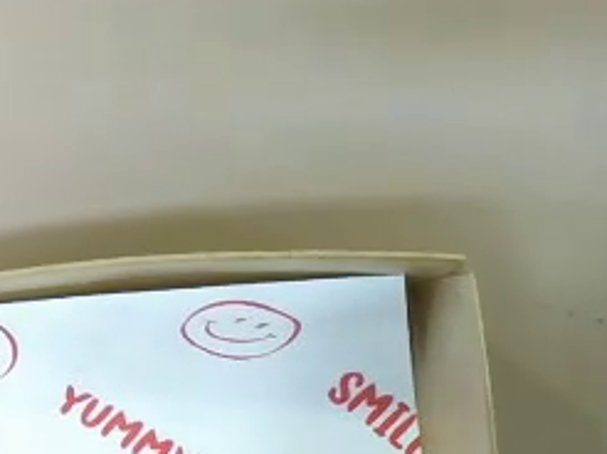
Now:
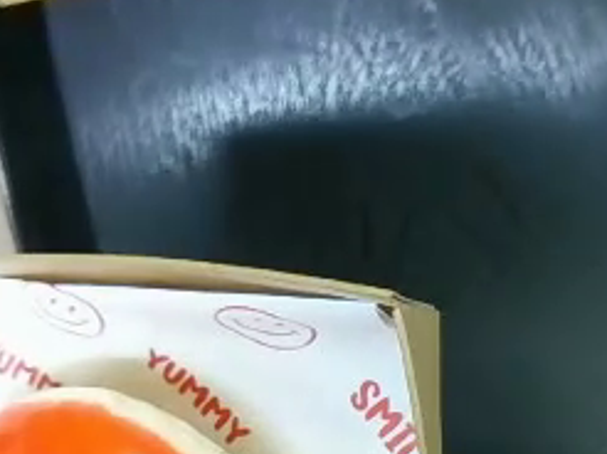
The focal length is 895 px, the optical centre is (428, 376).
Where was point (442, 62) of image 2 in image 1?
out of view
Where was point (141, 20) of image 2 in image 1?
out of view
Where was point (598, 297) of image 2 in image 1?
out of view
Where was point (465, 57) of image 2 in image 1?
out of view
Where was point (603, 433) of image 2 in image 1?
out of view
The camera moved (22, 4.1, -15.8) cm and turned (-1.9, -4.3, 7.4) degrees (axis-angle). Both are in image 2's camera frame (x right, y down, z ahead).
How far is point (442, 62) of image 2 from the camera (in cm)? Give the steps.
In image 1: out of view, so can't triangulate
Depth: about 27.3 cm
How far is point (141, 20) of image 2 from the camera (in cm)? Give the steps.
In image 1: out of view, so can't triangulate
Depth: about 27.0 cm
